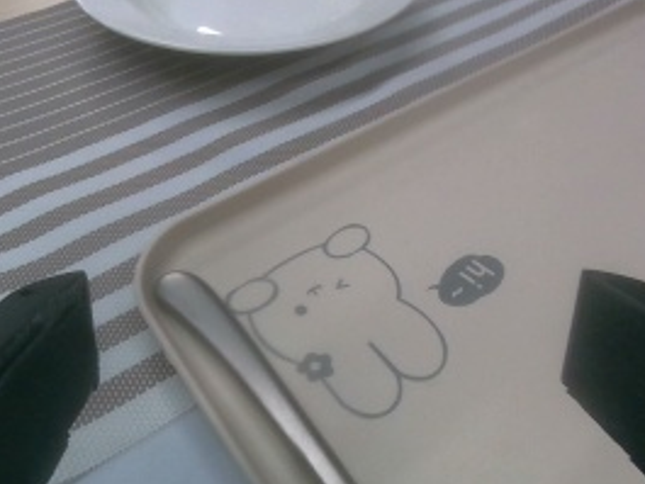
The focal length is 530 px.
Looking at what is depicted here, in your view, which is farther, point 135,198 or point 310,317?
point 135,198

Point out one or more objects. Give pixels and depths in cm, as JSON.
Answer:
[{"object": "slim silver metal utensil handle", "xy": [249, 380], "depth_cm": 17.9}]

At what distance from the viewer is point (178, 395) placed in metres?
0.18

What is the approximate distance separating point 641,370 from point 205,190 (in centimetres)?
19.2

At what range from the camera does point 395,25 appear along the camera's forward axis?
334 millimetres

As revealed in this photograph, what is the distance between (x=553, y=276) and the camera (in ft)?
0.71

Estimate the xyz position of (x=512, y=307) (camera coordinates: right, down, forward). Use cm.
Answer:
(7.2, 2.5, 20.7)

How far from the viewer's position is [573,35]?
1.050 feet

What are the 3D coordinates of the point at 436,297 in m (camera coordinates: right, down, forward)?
(0.043, 0.022, 0.207)

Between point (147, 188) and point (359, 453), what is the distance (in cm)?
14.8

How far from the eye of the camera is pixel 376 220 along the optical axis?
22.9cm

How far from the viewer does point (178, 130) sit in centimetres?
26.4

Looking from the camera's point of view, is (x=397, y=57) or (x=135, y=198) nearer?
(x=135, y=198)

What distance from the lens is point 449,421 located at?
0.18 metres

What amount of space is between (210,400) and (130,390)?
3.0 centimetres

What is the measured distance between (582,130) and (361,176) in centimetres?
12.0

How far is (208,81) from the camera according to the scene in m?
0.29

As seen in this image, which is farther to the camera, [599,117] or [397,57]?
[397,57]
